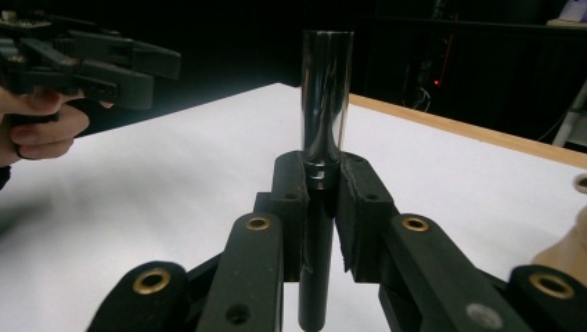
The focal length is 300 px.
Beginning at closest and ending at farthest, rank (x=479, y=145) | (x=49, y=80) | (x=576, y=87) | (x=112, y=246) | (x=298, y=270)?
(x=298, y=270) → (x=49, y=80) → (x=112, y=246) → (x=479, y=145) → (x=576, y=87)

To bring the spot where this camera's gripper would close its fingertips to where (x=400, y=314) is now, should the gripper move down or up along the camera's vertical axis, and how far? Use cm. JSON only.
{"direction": "down", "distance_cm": 2.6}

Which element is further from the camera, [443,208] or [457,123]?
[457,123]

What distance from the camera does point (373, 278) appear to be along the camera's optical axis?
0.079 m

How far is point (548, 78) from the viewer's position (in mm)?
1395

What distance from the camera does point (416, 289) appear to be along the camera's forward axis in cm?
5.5

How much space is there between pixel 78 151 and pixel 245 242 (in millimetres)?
426

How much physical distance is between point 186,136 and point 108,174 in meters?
0.113

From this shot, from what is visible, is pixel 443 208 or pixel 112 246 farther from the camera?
pixel 443 208

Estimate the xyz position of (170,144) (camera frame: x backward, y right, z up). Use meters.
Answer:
(-0.402, -0.163, 0.028)

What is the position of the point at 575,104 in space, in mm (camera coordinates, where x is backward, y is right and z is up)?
(-1226, 1158, 251)

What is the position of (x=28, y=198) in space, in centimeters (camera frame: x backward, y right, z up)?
(-30.4, -26.9, -3.3)

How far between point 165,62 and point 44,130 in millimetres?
107

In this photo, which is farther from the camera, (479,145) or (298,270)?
(479,145)

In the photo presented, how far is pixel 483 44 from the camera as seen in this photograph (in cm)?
151.2

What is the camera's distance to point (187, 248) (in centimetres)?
24.1

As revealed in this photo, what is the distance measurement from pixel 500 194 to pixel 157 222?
324 mm

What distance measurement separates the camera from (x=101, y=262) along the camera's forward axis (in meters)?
0.231

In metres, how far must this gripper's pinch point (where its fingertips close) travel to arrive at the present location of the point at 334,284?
0.124

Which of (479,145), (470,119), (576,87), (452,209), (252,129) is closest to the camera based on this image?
(452,209)

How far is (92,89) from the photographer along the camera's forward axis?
0.187 m

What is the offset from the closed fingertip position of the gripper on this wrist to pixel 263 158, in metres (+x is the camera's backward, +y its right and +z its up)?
(-0.250, -0.044, 0.015)

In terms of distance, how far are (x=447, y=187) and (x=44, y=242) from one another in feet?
1.215

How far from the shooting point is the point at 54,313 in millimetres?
195

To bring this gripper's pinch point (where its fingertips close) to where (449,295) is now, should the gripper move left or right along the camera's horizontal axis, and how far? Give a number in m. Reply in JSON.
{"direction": "right", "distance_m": 0.016}

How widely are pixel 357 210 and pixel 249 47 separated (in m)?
1.330

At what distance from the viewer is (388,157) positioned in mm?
358
